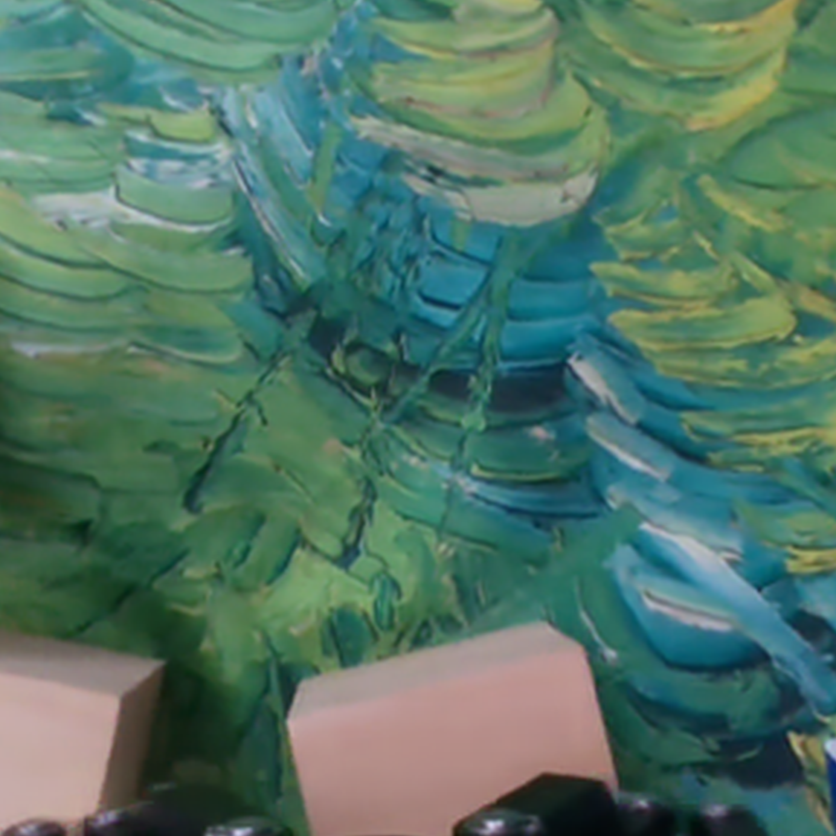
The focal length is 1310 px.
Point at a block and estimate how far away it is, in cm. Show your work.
Location: (428, 730)
Opposite edges: (301, 778), (597, 705)
Size in the image = √((597 − 301)² + (778 − 705)²) = 305 px
Actual size ≈ 5.9 cm
Depth = focal length × actual size ÷ size in the image = 1310 × 5.9 ÷ 305 = 25.3 cm
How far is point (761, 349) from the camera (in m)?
0.317
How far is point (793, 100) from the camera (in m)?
0.321
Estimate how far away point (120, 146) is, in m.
0.315
